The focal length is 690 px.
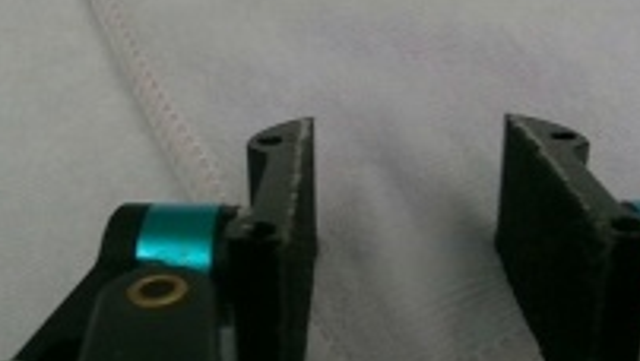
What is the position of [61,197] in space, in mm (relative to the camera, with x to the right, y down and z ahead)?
(-56, 4, 150)

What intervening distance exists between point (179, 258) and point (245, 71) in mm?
84

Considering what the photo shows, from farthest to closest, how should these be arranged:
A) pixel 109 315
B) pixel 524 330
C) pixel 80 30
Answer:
pixel 80 30 → pixel 524 330 → pixel 109 315

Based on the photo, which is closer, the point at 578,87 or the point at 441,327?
the point at 441,327

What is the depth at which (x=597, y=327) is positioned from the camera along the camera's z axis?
0.074 meters

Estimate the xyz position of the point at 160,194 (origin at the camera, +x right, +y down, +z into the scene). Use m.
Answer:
(-0.034, 0.003, 0.148)

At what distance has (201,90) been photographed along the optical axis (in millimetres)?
157

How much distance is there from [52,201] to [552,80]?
11.1 centimetres

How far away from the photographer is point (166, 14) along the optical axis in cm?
16.9

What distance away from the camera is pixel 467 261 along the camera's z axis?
12.9 centimetres

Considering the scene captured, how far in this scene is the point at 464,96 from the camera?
0.486 feet

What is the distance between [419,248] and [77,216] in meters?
0.072

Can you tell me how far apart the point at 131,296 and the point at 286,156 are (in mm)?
29

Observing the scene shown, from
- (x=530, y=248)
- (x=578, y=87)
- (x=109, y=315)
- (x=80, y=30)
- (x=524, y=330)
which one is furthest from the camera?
(x=80, y=30)

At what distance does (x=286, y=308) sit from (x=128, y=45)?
4.32 inches

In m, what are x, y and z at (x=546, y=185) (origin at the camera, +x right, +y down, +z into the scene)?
(0.029, 0.001, 0.086)

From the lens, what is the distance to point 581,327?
3.05 inches

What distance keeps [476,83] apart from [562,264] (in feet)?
0.243

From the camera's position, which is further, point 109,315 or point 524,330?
point 524,330

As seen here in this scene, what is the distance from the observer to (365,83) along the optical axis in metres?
0.152

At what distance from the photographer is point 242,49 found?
160 mm

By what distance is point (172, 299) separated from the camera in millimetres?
70
